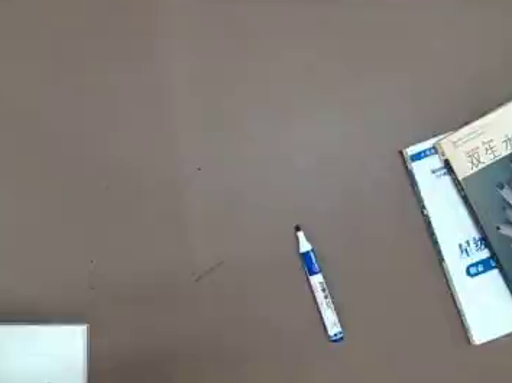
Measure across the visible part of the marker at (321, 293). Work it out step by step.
True span ~ 13.3 cm
Endpoints: (298, 226), (337, 340)
Apparent span = sqrt((337 - 298)**2 + (340 - 226)**2) = 120 px
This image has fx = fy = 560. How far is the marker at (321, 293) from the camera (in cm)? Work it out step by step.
Depth = focal length * true span / apparent span = 560 * 13.3 / 120 = 62.1 cm
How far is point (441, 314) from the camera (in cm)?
64.1
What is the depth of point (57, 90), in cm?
61.7
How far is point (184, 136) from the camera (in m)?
0.625
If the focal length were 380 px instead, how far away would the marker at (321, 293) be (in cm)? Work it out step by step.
Depth = focal length * true span / apparent span = 380 * 13.3 / 120 = 42.1 cm
